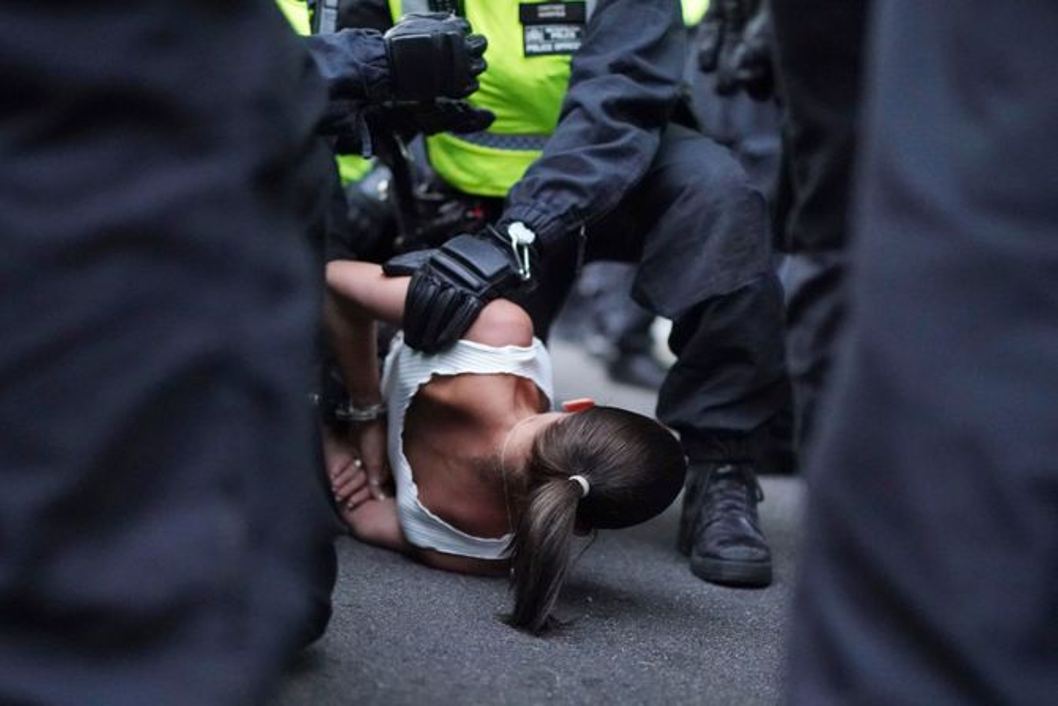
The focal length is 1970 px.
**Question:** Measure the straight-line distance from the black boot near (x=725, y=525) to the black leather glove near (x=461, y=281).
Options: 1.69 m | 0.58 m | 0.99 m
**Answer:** 0.58 m

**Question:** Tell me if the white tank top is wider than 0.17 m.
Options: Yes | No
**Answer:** Yes

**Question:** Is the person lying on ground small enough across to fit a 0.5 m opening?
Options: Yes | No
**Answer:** Yes

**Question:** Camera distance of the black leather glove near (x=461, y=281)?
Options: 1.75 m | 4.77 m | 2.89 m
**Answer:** 2.89 m

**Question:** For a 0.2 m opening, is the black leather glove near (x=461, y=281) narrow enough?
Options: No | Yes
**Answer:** Yes

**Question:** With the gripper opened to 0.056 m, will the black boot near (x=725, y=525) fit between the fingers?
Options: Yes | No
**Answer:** No

